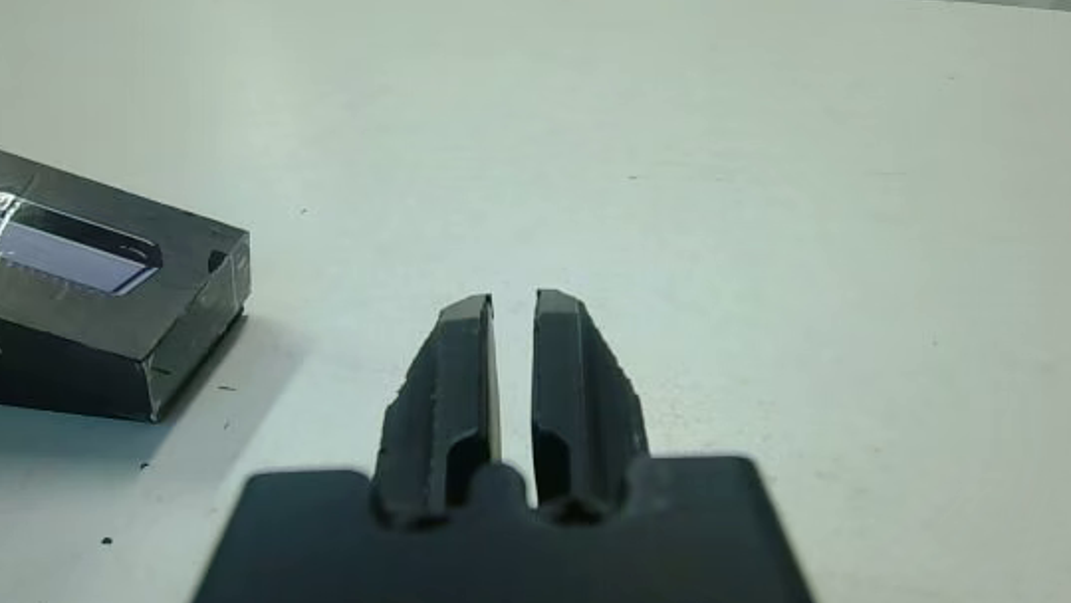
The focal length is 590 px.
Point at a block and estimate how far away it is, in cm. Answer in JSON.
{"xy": [30, 284], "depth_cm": 14.6}
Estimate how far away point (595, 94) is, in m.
0.347
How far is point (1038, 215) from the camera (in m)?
0.239
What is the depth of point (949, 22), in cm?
46.7
